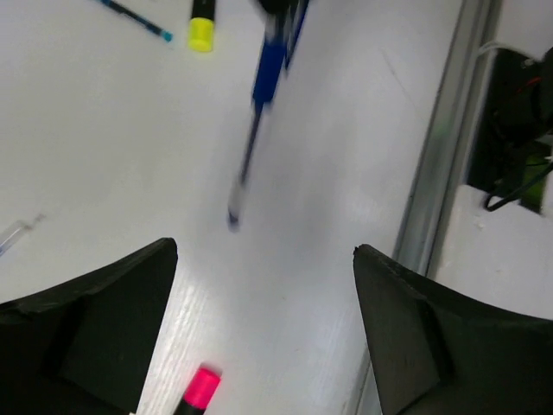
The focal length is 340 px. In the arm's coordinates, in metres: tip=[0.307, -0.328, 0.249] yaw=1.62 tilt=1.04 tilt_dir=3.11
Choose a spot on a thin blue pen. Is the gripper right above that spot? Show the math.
Thin blue pen: at (135, 17)
Spot straight below the gripper: (243, 256)
Error right in the image ≈ -0.131 m
Error up in the image ≈ 0.269 m
Image right, in the arm's axes = (cos(yaw), sin(yaw)) = (cos(1.62), sin(1.62)) = (-0.049, 0.999)
Image up, in the arm's axes = (-sin(yaw), cos(yaw)) = (-0.999, -0.049)
Move = error right · image right + error up · image up = -0.131 · (-0.049, 0.999) + 0.269 · (-0.999, -0.049) = (-0.262, -0.144) m
New position = tip + move = (0.307, -0.328) + (-0.262, -0.144) = (0.045, -0.472) m
Length of the move = √((-0.262)² + (-0.144)²) = 0.299 m
Lined up (within 0.02 m)? 0.299 ≥ 0.02, so no
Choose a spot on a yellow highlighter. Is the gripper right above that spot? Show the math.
Yellow highlighter: at (201, 26)
Spot straight below the gripper: (243, 256)
Error right in the image ≈ -0.054 m
Error up in the image ≈ 0.257 m
Image right, in the arm's axes = (cos(yaw), sin(yaw)) = (cos(1.62), sin(1.62)) = (-0.049, 0.999)
Image up, in the arm's axes = (-sin(yaw), cos(yaw)) = (-0.999, -0.049)
Move = error right · image right + error up · image up = -0.054 · (-0.049, 0.999) + 0.257 · (-0.999, -0.049) = (-0.254, -0.067) m
New position = tip + move = (0.307, -0.328) + (-0.254, -0.067) = (0.053, -0.395) m
Length of the move = √((-0.254)² + (-0.067)²) = 0.263 m
Lined up (within 0.02 m)? 0.263 ≥ 0.02, so no
